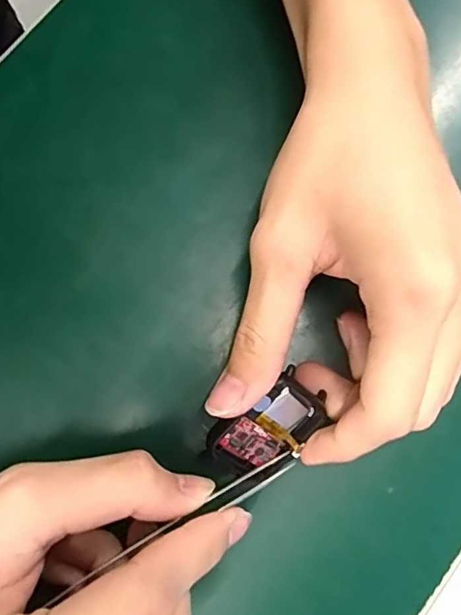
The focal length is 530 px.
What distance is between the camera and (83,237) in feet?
0.771

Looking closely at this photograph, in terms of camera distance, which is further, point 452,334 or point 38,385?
point 38,385

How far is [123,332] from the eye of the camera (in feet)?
0.756

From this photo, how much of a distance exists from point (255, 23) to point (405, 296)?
0.162 m

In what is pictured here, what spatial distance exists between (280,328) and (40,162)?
14.0 cm

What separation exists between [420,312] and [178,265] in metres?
0.111

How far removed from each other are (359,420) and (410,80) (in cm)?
12.6

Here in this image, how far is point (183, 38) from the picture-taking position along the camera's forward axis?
0.254m

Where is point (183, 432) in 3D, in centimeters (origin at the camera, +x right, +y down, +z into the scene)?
(-2.0, 5.3, 22.6)

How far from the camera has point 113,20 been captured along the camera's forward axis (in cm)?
25.7

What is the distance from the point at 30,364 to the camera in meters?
0.225

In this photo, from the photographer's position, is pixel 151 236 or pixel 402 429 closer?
pixel 402 429

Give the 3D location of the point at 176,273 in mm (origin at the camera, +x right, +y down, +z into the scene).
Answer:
(-24, -16, 236)

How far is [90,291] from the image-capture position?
231mm

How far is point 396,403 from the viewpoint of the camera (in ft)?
0.577

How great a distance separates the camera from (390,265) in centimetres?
16.5

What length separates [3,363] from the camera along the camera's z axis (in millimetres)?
225

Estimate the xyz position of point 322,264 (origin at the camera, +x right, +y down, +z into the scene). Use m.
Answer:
(0.033, -0.016, 0.190)

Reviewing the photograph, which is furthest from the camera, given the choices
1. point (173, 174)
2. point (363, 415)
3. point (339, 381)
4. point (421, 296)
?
point (173, 174)

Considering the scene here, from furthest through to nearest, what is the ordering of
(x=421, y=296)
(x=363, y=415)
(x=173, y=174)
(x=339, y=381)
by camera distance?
1. (x=173, y=174)
2. (x=339, y=381)
3. (x=363, y=415)
4. (x=421, y=296)

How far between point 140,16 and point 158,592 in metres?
0.253

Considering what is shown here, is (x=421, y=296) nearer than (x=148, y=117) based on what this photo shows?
Yes
